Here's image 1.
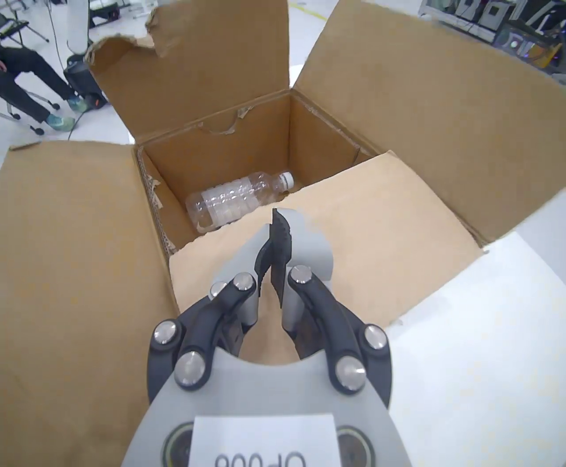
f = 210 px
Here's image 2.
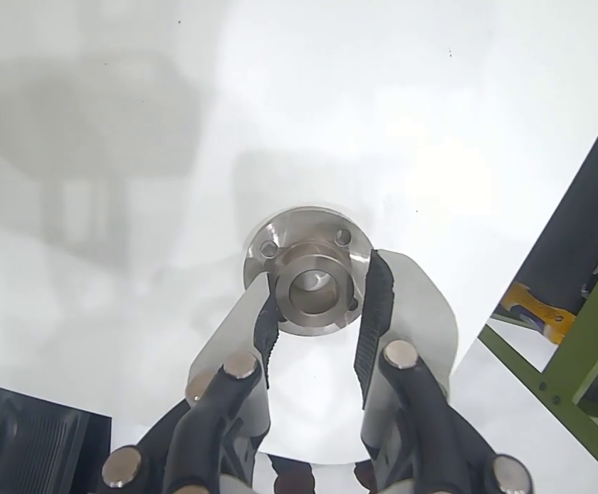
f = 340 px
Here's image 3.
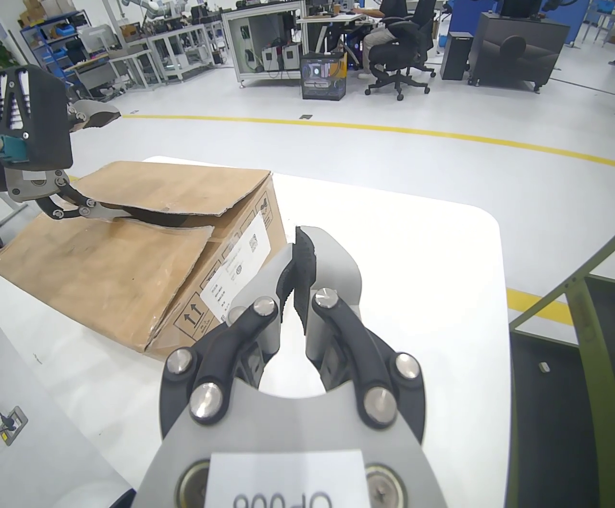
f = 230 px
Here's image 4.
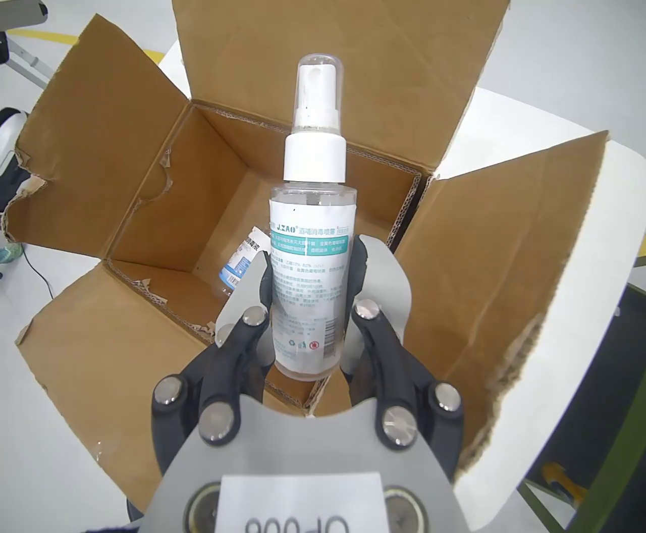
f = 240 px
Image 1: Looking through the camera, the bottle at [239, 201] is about 37.3 cm away.
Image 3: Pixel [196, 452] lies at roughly 5.1 cm from the camera.
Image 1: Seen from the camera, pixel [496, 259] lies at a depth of 31.7 cm.
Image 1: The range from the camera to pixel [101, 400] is 11.0 cm.
